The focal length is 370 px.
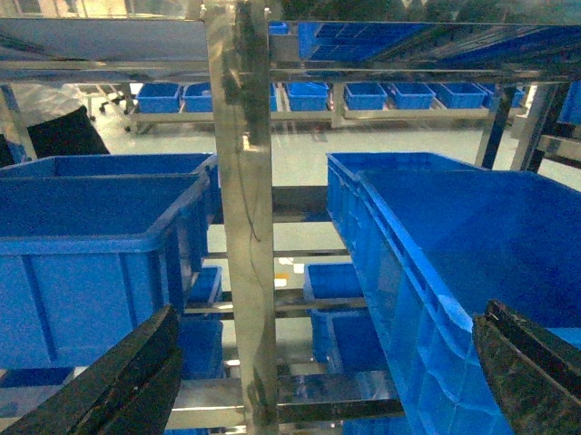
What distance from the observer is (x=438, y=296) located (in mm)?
294

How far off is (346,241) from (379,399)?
38.3cm

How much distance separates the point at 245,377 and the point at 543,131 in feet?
3.342

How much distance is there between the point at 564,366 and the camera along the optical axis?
0.075 metres

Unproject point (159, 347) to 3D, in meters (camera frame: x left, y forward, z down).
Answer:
(0.034, 0.088, 0.030)

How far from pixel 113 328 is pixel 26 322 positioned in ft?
0.309

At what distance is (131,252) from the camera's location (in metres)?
0.387

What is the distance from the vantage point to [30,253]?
37.8 cm

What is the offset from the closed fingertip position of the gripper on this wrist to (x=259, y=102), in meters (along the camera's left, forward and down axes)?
(0.034, 0.140, -0.104)

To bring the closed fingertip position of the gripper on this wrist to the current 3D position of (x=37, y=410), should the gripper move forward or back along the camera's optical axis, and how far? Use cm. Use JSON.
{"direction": "back", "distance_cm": 3.4}

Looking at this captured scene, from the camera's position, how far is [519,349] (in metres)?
0.081

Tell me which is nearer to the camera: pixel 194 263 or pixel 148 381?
pixel 148 381

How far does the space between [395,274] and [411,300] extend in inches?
2.33

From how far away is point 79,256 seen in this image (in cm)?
39.1

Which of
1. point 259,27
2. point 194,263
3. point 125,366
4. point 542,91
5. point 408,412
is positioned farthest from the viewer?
point 542,91

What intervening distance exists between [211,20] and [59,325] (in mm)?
390

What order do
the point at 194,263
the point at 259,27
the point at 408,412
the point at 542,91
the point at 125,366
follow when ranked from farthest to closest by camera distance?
the point at 542,91, the point at 194,263, the point at 408,412, the point at 259,27, the point at 125,366

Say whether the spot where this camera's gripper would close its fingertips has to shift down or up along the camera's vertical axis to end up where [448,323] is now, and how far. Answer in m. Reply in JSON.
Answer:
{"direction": "down", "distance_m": 0.054}

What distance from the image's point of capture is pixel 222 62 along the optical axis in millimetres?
225

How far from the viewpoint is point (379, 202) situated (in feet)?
1.626

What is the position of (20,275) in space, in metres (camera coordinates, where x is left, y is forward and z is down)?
(0.298, 0.393, 0.053)

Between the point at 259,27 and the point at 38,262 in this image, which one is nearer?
the point at 259,27

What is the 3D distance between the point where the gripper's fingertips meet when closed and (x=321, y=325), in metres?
0.905

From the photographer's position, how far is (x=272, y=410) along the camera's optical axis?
0.409 metres

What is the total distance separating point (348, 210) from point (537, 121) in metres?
0.645

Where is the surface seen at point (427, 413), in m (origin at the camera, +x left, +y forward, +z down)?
(-0.117, 0.332, 0.172)

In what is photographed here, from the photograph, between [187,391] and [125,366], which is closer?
[125,366]
